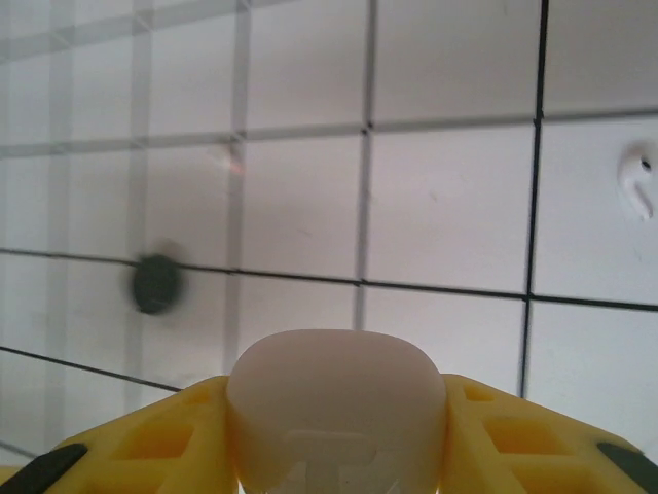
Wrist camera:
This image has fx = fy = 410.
What's the camera depth reading for the spot at <55, 181>? In inches, please. No need to be exact. Digits only.
15
Between the charging case at <334, 401> and the spot at <180, 269>, what's the distance? In inches, please. No need to be exact. Digits only.
11
how far away is the spot at <496, 401> from the spot at <374, 388>
In inches, please. No need to be exact. Digits only.
1
What distance separates the spot at <256, 243> from the spot at <55, 181>? In inches, please. No need to be exact. Digits only.
9
